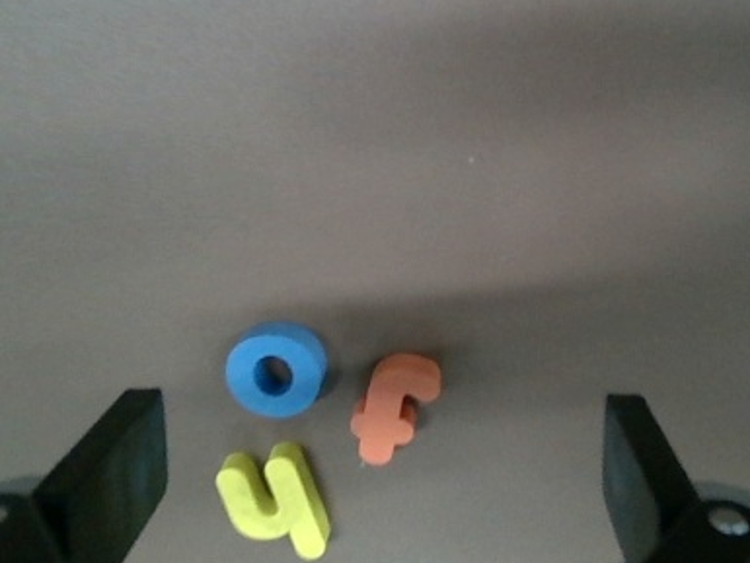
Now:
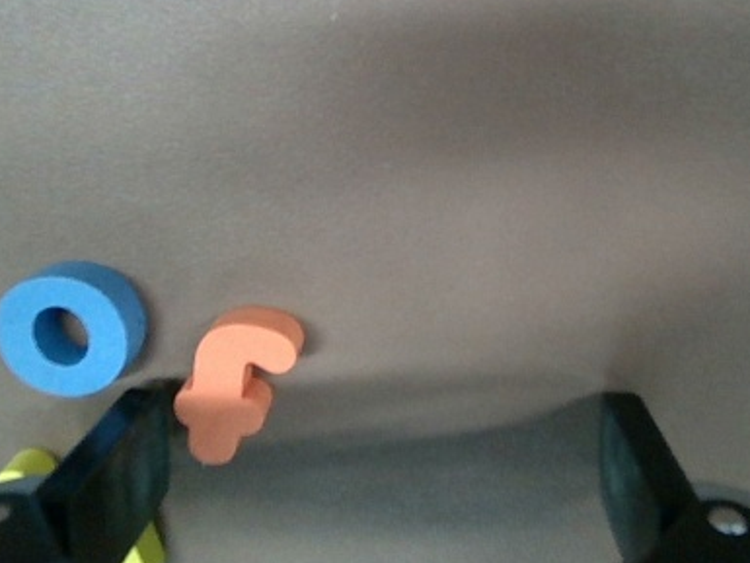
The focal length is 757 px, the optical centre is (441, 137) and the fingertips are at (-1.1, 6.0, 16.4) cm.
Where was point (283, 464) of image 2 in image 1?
[423, 464]
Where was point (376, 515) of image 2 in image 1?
[486, 499]
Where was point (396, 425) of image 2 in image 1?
[498, 431]
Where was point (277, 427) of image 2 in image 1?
[423, 439]
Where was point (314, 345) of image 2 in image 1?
[449, 381]
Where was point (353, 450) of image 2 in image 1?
[470, 453]
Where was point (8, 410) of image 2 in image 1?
[222, 424]
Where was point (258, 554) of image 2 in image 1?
[401, 528]
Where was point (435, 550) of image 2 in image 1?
[525, 524]
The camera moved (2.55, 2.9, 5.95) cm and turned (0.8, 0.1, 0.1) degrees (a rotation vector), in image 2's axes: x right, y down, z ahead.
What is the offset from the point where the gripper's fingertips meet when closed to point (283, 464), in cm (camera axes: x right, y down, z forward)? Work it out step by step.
Match in image 1: (423, 464)
Lens distortion: small
Without the rotation = (423, 464) rotated by (-0.8, -0.1, -0.1) degrees = (422, 477)
Parallax in x = 422 − 283 = 139 px
Pixels from centre = 422 − 441 = -19 px
Depth = (focal length × move right − pixels from centre × move ahead) ÷ parallax = (757 × 2.55 − (-19) × 5.95) ÷ 139 = (1930.35 − (-113.05)) ÷ 139 = 2043.4 ÷ 139 = 14.7 cm
Right of the camera = (x − centre x) × depth ÷ focal length = (283 − 441) × 14.7 ÷ 757 = -3.1 cm
Down from the camera = (y − centre y) × depth ÷ focal length = (464 − 137) × 14.7 ÷ 757 = 6.3 cm
Offset = (right, down, depth) − fingertips = (-3.1, 6.3, 14.7) − (-1.1, 6.0, 16.4) = (-2.0, 0.3, -1.7) cm
Would the fingertips close on that exact spot? maybe
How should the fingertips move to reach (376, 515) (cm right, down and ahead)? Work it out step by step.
Match in image 1: (486, 499)
Lens distortion: small
Without the rotation = (486, 499) rotated by (-0.8, -0.1, -0.1) degrees = (486, 512)
Parallax in x = 486 − 376 = 110 px
Pixels from centre = 486 − 441 = 45 px
Depth = (focal length × move right − pixels from centre × move ahead) ÷ parallax = (757 × 2.55 − 45 × 5.95) ÷ 110 = (1930.35 − 267.75) ÷ 110 = 1662.6 ÷ 110 = 15.1 cm
Right of the camera = (x − centre x) × depth ÷ focal length = (376 − 441) × 15.1 ÷ 757 = -1.3 cm
Down from the camera = (y − centre y) × depth ÷ focal length = (515 − 137) × 15.1 ÷ 757 = 7.5 cm
Offset = (right, down, depth) − fingertips = (-1.3, 7.5, 15.1) − (-1.1, 6.0, 16.4) = (-0.2, 1.5, -1.3) cm
Would the fingertips close on that exact spot? maybe
